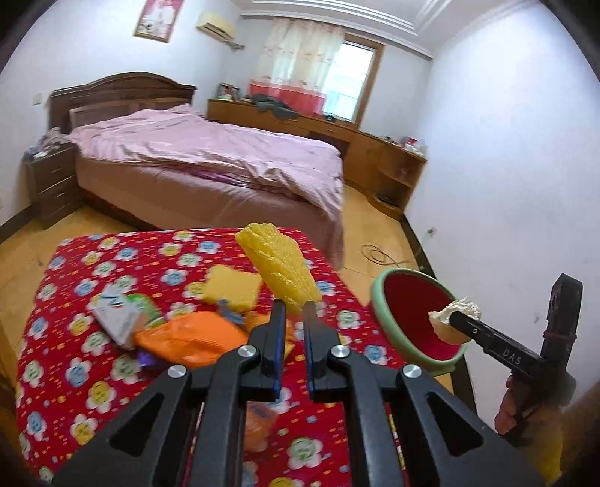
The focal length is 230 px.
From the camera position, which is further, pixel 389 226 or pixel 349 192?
pixel 349 192

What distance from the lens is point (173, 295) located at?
11.75 inches

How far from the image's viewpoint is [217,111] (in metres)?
3.00

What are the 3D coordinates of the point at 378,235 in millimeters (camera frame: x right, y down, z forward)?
(756, -111, 2043)

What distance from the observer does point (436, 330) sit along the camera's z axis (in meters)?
0.21

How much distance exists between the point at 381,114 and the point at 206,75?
8.808ft

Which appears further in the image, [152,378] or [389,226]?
[389,226]

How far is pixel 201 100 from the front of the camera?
2720 millimetres

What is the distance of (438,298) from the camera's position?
1.522ft

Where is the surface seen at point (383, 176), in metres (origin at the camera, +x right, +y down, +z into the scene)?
(1.080, -0.902, 2.667)

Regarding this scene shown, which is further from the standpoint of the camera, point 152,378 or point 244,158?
point 244,158

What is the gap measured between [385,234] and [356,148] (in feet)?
4.69

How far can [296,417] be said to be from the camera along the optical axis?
20.3cm

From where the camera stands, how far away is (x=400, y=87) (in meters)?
2.56

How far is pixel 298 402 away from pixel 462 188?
1776 millimetres

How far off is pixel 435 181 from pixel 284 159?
148.3 centimetres

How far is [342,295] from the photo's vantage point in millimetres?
389

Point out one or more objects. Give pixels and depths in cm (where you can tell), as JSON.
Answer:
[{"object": "yellow foam net sleeve", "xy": [279, 268]}, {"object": "white carton", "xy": [116, 318], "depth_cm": 20.2}, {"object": "nightstand", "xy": [52, 180]}, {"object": "orange bag", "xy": [195, 339], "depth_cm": 20.9}]
